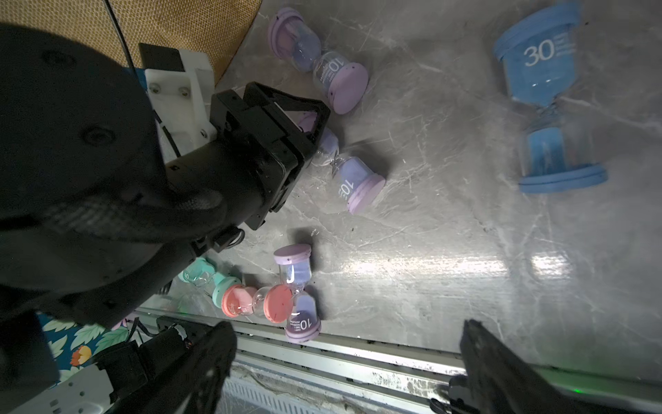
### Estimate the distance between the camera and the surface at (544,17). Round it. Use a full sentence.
In camera coordinates, the surface at (544,17) has a depth of 13 centimetres.

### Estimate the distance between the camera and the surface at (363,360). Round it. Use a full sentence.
From the lens, the surface at (363,360) is about 28 centimetres away.

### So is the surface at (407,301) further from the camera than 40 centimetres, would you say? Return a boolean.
False

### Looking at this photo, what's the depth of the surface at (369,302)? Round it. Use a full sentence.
The surface at (369,302) has a depth from the camera of 26 centimetres.

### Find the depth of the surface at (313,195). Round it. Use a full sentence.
The estimated depth of the surface at (313,195) from the camera is 28 centimetres.

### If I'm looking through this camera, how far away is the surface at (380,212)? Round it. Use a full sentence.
The camera sees the surface at (380,212) at a depth of 24 centimetres.

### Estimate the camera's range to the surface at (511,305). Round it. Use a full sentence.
From the viewpoint of this photo, the surface at (511,305) is 19 centimetres away.

